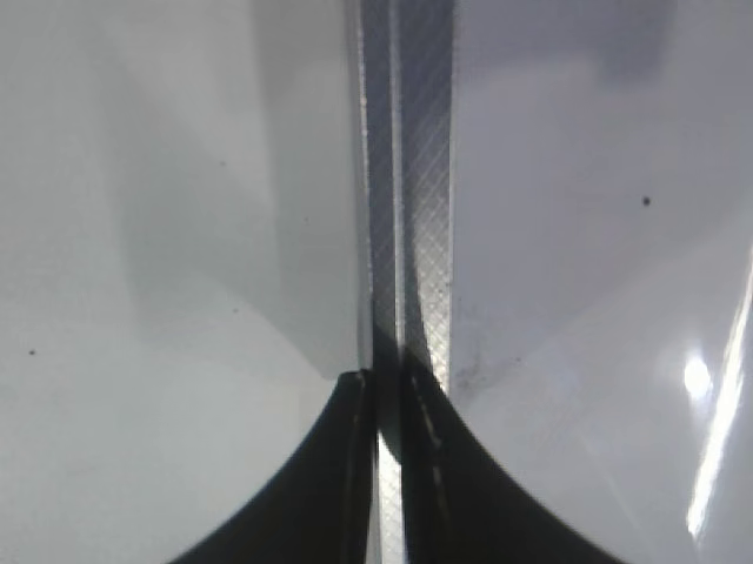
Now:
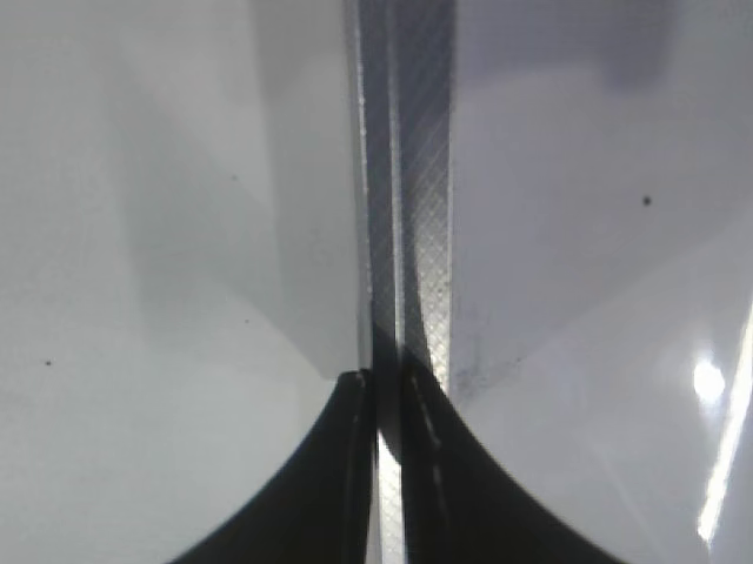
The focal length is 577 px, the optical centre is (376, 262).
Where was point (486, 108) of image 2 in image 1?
[487, 109]
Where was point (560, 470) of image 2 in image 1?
[558, 469]
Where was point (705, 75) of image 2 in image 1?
[704, 77]
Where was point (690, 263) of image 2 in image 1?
[687, 264]
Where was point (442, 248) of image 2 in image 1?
[443, 249]
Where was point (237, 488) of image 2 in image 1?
[235, 489]
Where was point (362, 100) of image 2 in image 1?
[364, 101]
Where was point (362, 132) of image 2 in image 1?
[364, 132]
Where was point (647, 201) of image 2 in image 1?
[646, 201]
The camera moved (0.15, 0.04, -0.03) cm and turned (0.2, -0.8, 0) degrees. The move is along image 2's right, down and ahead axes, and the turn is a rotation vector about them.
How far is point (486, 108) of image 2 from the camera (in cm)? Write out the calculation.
Same point in image 1: (487, 109)
Lens distortion: small
With the camera's turn undone = (487, 109) rotated by (-0.2, 0.8, 0) degrees = (495, 111)
Parallax in x = 495 - 486 = 9 px, too small to triangulate
Depth by eye ~ 10.3 cm
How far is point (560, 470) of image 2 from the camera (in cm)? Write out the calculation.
Same point in image 1: (558, 469)
Lens distortion: small
With the camera's turn undone = (558, 469) rotated by (-0.2, 0.8, 0) degrees = (567, 472)
Parallax in x = 567 - 560 = 7 px, too small to triangulate
Depth by eye ~ 13.9 cm
